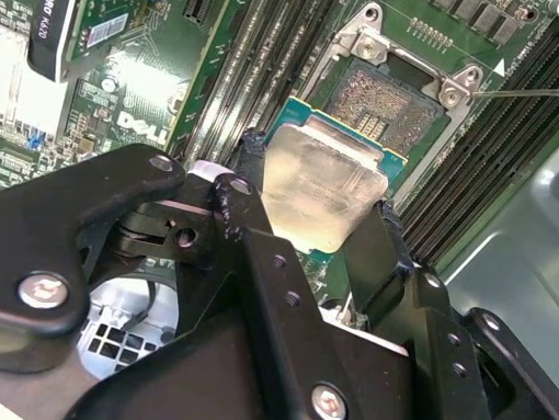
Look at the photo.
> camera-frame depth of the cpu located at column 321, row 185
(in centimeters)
14.6
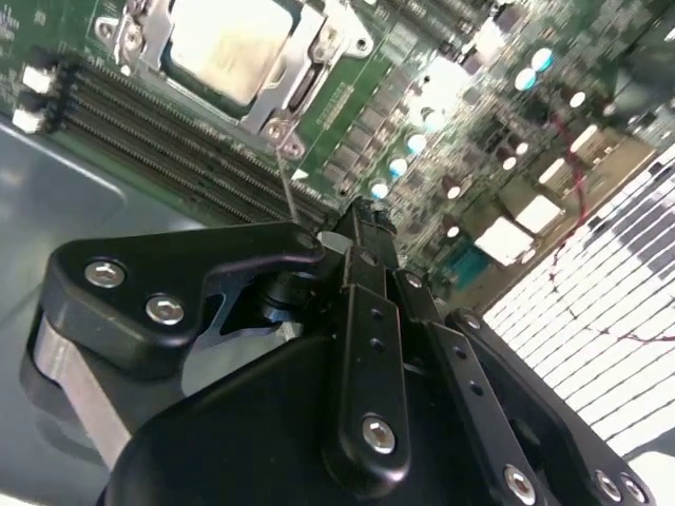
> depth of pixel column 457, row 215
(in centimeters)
21.8
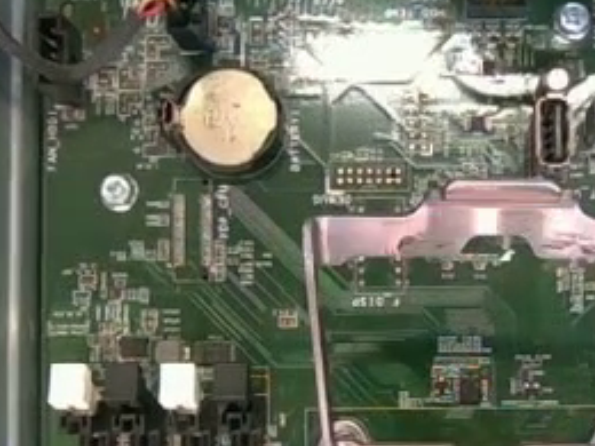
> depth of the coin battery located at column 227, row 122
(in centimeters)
19.1
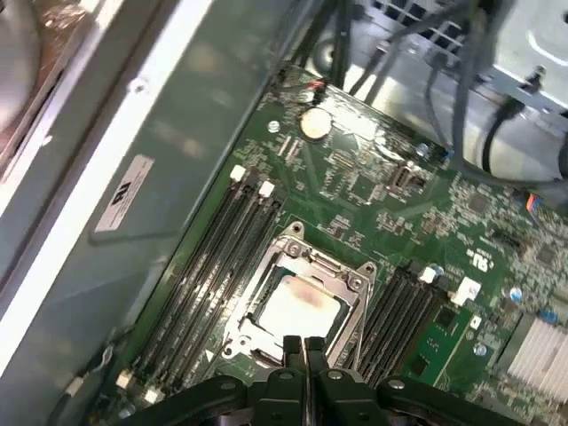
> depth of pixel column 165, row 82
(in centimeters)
8.7
